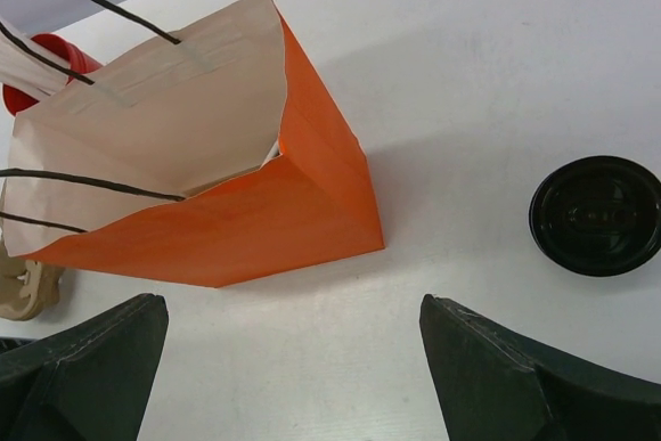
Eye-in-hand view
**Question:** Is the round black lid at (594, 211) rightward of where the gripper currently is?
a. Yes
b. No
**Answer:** a

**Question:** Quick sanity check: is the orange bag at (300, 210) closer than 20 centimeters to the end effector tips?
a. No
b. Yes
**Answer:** b

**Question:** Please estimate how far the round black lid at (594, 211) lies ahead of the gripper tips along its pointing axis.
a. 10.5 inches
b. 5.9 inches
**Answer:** b

